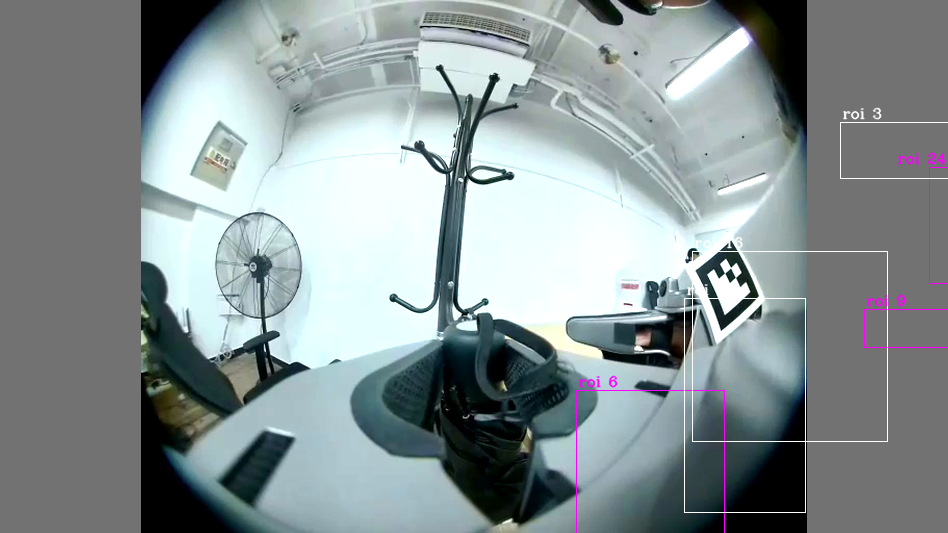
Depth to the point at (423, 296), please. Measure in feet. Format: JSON {"estimate_ft": 4.1}
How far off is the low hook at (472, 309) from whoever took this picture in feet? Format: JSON {"estimate_ft": 1.4}
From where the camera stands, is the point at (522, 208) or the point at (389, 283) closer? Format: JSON {"estimate": "point at (389, 283)"}
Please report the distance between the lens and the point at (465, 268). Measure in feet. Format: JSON {"estimate_ft": 4.4}
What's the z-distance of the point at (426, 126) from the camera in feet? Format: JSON {"estimate_ft": 4.4}
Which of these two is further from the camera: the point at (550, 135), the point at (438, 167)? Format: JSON {"estimate": "point at (550, 135)"}
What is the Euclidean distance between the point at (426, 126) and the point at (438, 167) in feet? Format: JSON {"estimate_ft": 5.4}
